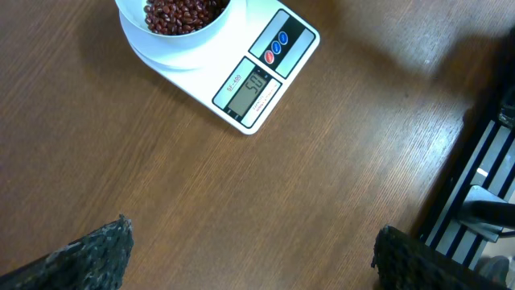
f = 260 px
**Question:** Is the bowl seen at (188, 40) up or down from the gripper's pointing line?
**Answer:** Go up.

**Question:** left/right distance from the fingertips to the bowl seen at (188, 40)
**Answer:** Should be 68 millimeters to the left.

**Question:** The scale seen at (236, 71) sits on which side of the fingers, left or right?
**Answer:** Left, that's it.

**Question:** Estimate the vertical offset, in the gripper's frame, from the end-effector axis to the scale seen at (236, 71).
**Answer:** I'd say 16 millimeters up.

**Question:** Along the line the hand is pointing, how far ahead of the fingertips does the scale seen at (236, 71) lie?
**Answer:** It's 240 millimeters.

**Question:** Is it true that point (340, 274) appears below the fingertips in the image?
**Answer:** Yes.

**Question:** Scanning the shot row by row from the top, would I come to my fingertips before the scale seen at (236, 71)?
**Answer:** No.

